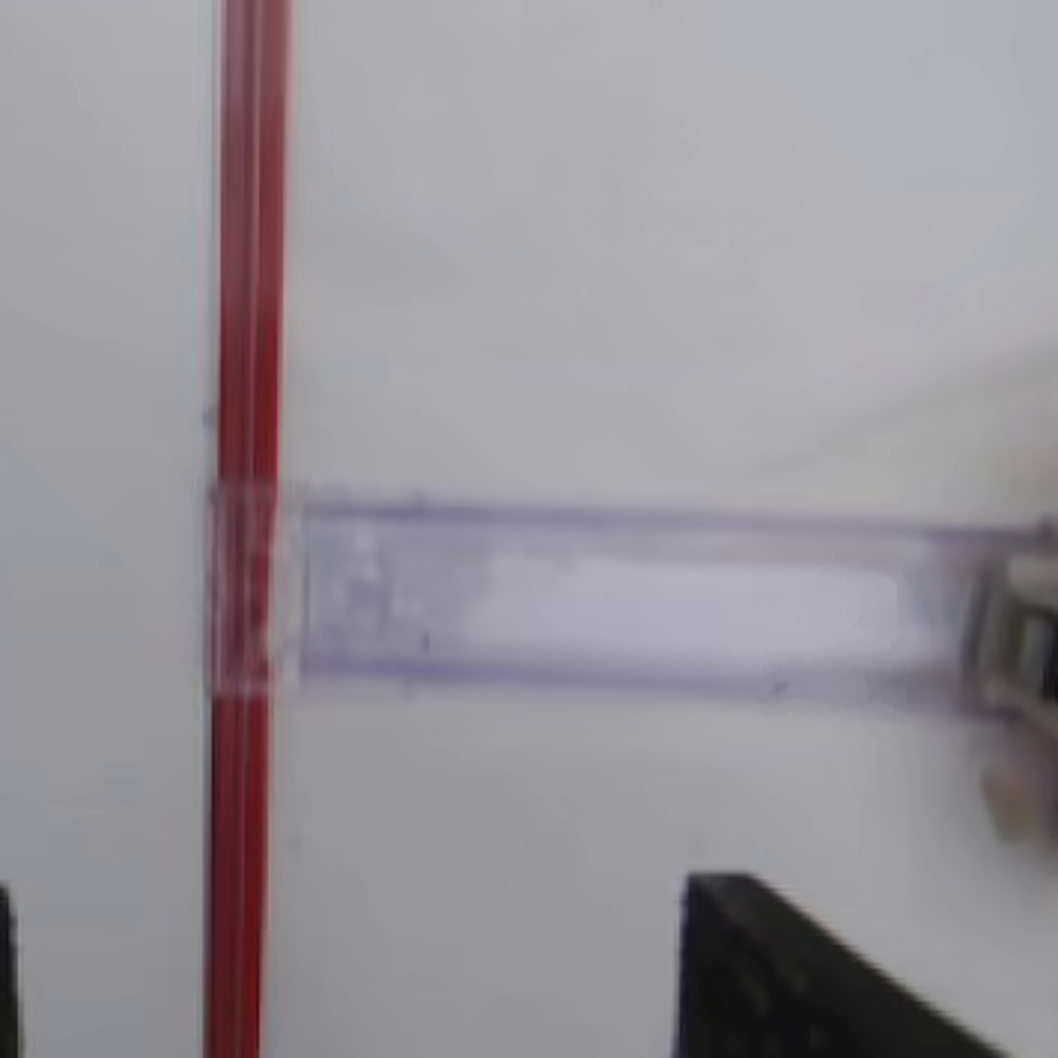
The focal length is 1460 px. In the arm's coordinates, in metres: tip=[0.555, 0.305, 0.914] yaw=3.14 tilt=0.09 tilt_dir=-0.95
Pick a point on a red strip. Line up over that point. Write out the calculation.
Red strip: pixel (257, 141)
Where the gripper would land: (377, 568)
Gap right in the picture ≈ -0.019 m
Gap up in the picture ≈ 0.071 m
Picture right, in the arm's axes = (cos(yaw), sin(yaw)) = (cos(3.14), sin(3.14)) = (-1.000, 0.002)
Picture up, in the arm's axes = (-sin(yaw), cos(yaw)) = (-0.002, -1.000)
Move = gap right × picture right + gap up × picture up = -0.019 × (-1.000, 0.002) + 0.071 × (-0.002, -1.000) = (0.019, -0.071) m
Target = tip + move = (0.555, 0.305) + (0.019, -0.071) = (0.574, 0.234) m
Distance to move = √(0.019² + (-0.071)²) = 0.073 m
Lined up to begin with (within 0.02 m)? 0.073 ≥ 0.02, so no
